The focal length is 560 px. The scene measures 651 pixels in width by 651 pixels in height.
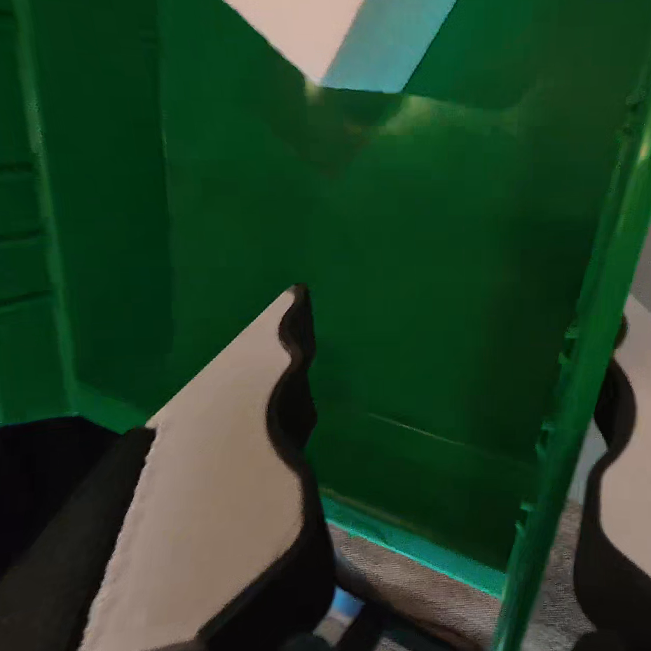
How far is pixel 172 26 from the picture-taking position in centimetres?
23.0

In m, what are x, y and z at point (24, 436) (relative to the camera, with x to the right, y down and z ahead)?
(-0.187, 0.073, 0.418)

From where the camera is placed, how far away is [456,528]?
17.5 centimetres

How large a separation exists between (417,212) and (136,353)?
0.139 meters

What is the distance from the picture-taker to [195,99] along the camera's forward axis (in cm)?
23.3

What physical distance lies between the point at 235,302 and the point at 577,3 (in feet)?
0.547

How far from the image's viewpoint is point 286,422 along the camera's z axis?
0.333ft

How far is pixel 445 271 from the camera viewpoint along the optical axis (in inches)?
7.53

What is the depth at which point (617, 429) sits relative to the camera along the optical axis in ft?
0.308

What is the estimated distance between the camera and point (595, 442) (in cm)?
19.4

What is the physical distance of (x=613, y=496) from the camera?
0.228ft

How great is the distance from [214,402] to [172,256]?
17.2 centimetres

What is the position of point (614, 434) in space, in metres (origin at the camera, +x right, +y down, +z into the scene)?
(0.053, 0.020, 0.095)

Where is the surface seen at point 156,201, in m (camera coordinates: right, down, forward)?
(-0.064, -0.049, 0.252)

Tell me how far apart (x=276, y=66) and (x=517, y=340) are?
0.418 feet

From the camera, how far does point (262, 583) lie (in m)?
0.068
